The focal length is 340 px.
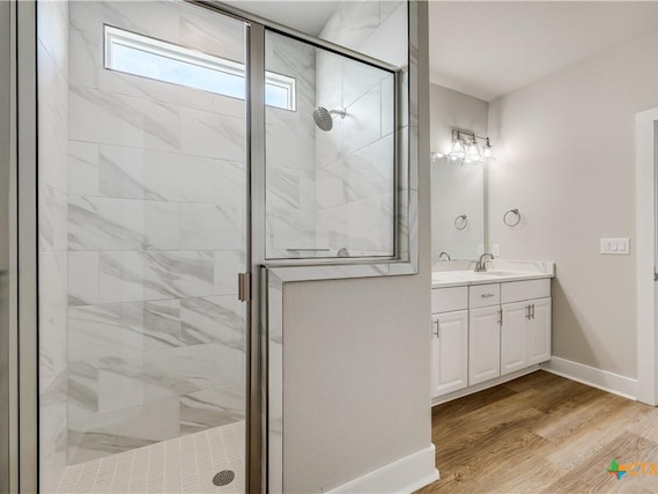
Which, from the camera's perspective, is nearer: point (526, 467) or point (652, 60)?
point (526, 467)

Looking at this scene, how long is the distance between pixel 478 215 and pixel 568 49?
1434 millimetres

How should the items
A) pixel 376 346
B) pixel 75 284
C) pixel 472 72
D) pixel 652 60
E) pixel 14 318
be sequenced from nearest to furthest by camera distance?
pixel 14 318 < pixel 376 346 < pixel 75 284 < pixel 652 60 < pixel 472 72

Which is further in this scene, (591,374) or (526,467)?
(591,374)

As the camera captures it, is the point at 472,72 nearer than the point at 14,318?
No

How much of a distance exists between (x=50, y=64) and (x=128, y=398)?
1616mm

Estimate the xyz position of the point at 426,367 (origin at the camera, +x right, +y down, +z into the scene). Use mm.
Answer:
(459, 567, 1573)

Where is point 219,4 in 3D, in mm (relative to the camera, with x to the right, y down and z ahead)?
(-364, -808, 1125)

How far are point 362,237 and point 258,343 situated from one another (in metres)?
0.62

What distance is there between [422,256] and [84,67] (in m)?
1.92

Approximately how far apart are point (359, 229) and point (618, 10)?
228cm

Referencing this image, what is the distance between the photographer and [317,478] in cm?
131

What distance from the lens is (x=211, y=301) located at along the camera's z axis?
2042mm

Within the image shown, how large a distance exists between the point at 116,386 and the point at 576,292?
10.7 ft

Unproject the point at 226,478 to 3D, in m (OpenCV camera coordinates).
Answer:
(-0.49, 1.11, 1.62)

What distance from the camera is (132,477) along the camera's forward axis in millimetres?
1627

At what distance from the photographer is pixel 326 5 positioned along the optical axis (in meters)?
1.97

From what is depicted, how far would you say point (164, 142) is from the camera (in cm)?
192

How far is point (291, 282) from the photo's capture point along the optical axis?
1245 millimetres

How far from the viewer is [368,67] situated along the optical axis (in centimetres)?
151

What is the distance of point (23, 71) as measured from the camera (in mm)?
1138

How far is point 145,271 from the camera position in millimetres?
1870

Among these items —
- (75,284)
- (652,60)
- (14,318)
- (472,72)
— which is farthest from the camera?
(472,72)
